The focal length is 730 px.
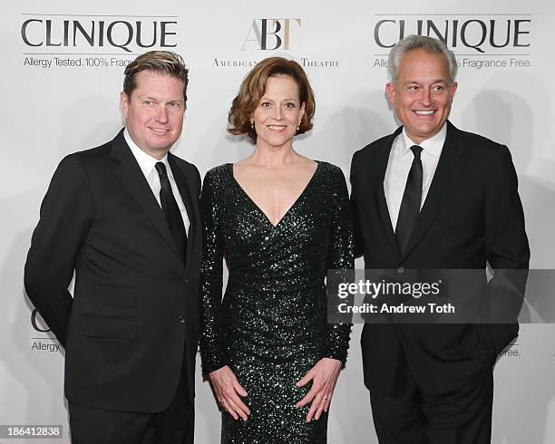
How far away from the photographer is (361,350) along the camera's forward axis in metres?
3.12

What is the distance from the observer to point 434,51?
8.99 feet

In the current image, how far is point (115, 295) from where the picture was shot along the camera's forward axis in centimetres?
240

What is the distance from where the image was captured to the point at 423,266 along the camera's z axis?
2641 mm

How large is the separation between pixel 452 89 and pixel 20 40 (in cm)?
193

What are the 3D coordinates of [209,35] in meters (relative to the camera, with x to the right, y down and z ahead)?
(-0.30, -0.84, 3.31)

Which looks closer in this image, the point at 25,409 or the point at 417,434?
the point at 417,434

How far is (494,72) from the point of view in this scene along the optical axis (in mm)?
3322

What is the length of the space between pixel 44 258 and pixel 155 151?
1.68 ft

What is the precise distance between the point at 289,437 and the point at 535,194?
162 cm

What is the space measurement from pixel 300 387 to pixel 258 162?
0.84 m

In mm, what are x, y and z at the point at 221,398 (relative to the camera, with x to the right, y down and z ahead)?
(-203, 643, 2678)

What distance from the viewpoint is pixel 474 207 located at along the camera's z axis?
262 cm

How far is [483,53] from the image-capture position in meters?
3.31

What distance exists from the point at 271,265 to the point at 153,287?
0.42 meters

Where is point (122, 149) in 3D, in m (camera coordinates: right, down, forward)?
(-0.53, -0.25, 2.50)

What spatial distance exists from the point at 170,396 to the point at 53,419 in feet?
4.09

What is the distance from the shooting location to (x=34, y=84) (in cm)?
332

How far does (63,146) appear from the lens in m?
3.35

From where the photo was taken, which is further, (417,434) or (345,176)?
(345,176)

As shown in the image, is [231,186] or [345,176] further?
[345,176]
